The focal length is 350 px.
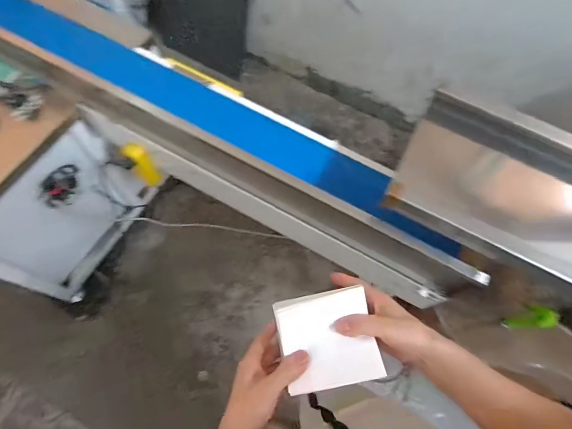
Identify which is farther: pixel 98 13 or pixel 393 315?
pixel 98 13

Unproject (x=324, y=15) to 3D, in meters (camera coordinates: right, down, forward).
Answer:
(0.177, -0.926, 1.641)

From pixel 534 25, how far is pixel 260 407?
1804mm

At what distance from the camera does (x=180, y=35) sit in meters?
1.896

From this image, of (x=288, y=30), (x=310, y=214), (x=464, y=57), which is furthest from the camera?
(x=288, y=30)

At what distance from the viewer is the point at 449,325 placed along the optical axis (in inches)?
40.11

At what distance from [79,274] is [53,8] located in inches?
35.75

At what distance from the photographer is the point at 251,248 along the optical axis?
5.089 ft

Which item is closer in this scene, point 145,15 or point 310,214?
point 310,214

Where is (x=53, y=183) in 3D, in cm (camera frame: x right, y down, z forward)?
(-67.9, -9.1, 103.0)

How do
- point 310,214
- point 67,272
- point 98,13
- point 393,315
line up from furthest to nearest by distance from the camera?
point 67,272, point 98,13, point 310,214, point 393,315

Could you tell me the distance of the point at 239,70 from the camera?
192.2cm

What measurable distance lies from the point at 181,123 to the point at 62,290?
0.945m

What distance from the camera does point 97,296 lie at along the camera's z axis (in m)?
1.477

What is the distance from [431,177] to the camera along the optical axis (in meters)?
2.131

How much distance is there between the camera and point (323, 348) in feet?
1.435

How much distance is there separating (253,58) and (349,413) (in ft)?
5.635

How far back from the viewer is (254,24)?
1.747 m

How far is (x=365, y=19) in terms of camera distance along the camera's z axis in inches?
62.31

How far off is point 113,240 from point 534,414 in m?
1.411

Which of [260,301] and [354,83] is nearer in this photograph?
[260,301]

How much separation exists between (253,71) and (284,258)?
104.3 cm

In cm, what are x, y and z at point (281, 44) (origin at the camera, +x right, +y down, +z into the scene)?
(-2.1, -86.1, 179.2)
